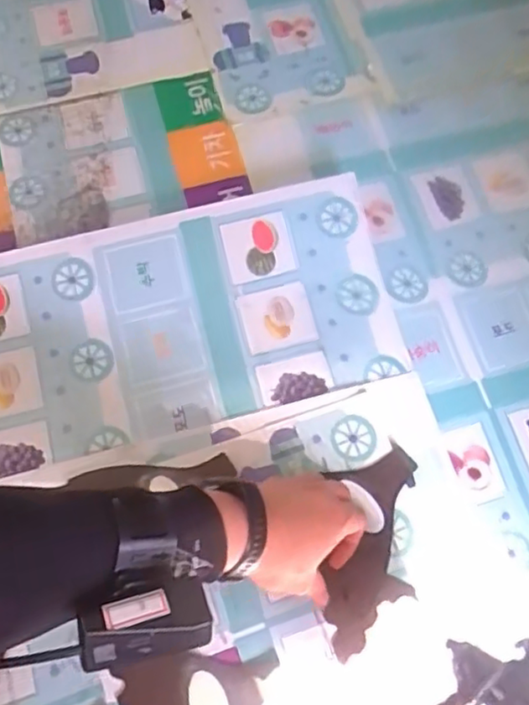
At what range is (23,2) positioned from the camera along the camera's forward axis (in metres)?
0.77

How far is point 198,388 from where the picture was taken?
0.59 m

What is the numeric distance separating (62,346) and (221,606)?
272 mm

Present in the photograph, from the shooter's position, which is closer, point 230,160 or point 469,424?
point 469,424

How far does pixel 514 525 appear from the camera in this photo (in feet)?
1.82

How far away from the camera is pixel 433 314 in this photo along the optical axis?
61.2 centimetres

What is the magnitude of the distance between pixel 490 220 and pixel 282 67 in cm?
28.5

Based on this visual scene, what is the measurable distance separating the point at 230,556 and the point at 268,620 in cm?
13.8

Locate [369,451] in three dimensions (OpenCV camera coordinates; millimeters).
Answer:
(91, 86, 562)

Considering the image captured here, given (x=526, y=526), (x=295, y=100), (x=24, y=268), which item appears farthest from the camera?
(x=295, y=100)

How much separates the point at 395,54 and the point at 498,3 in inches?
5.31

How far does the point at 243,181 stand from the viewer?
2.139 ft

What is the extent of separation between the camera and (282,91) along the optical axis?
68.9cm

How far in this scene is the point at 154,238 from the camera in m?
0.61

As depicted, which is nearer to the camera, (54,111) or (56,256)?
(56,256)

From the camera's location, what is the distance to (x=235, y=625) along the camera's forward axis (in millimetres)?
517

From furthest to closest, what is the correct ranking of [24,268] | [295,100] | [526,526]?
[295,100]
[24,268]
[526,526]

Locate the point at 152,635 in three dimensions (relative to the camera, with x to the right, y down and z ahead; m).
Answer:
(-0.059, 0.150, 0.345)

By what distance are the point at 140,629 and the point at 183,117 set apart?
1.731ft

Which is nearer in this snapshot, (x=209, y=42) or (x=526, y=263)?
(x=526, y=263)

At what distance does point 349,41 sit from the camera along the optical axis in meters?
0.69

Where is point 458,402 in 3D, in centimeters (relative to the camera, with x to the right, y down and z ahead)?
(17.6, 4.5, 58.4)

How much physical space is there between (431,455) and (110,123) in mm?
484
